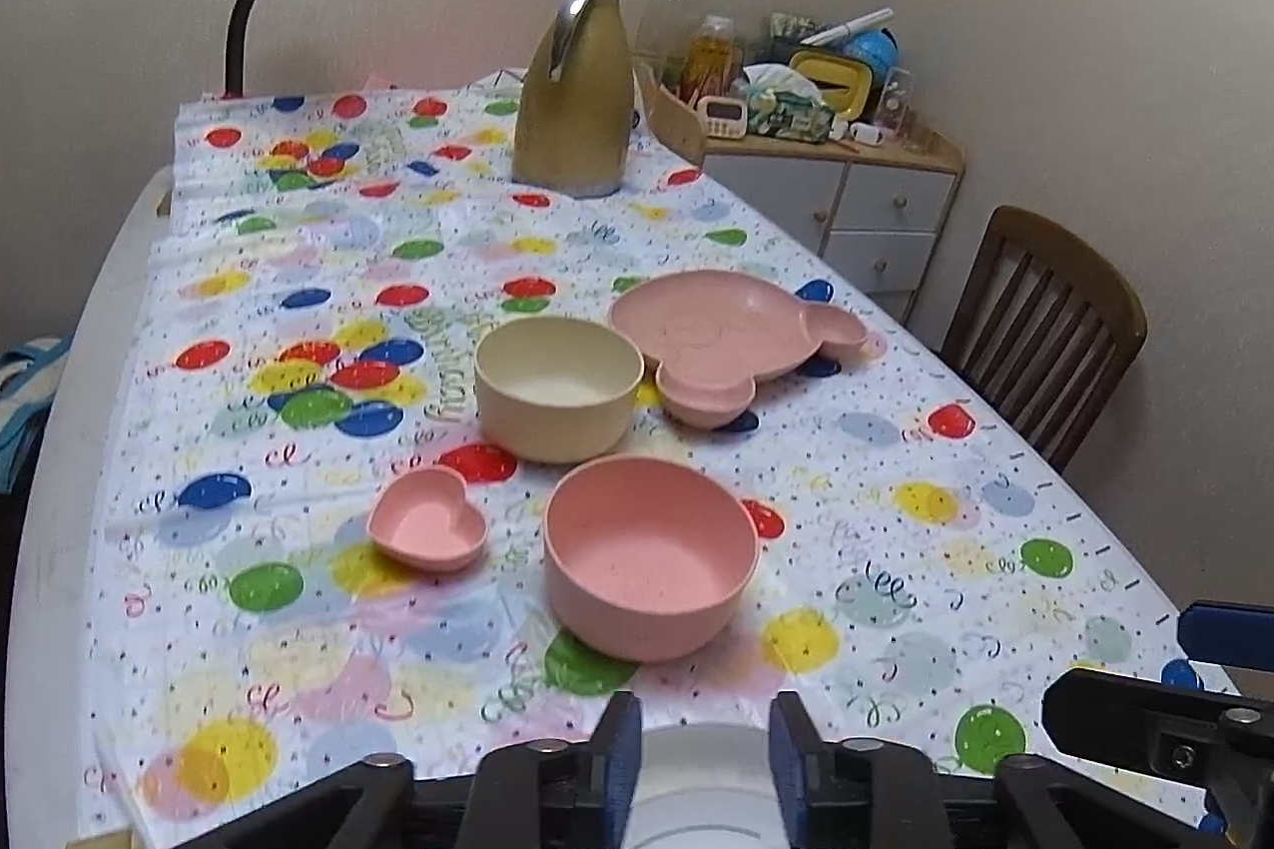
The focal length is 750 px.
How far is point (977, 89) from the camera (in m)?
1.172
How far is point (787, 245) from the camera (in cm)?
77.1
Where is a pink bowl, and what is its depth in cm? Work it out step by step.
Position in the image: (650, 570)
Edge pixels: (541, 534), (748, 586)
Size in pixels = √((748 - 541)² + (586 - 534)²) = 213 px
True size ≈ 11.2 cm
Depth = focal length × true size / size in pixels = 750 × 11.2 / 213 = 39.4 cm
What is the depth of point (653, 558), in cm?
43.2
